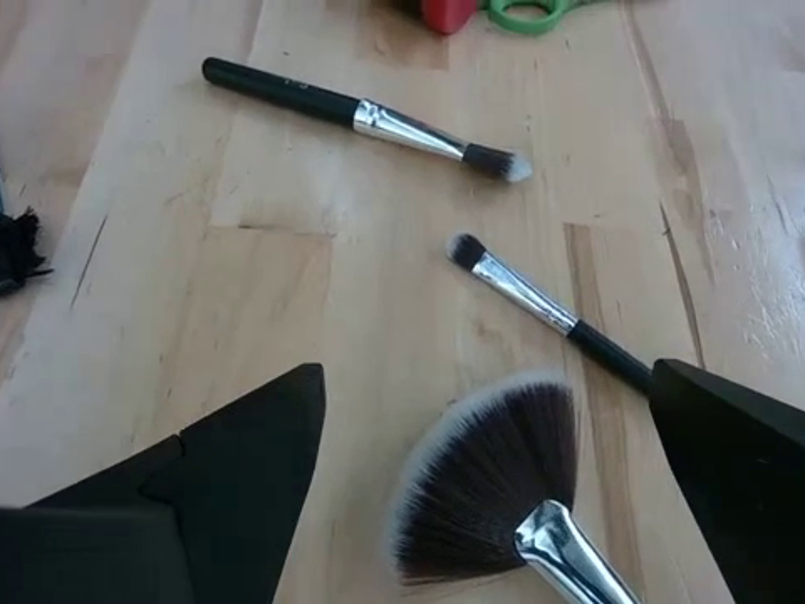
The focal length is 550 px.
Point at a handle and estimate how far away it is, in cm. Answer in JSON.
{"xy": [294, 94], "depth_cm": 21.6}
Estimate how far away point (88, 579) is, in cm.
4.6
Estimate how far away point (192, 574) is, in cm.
6.1
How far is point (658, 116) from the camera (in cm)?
25.4
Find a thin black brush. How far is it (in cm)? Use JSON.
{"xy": [7, 262], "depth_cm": 16.8}
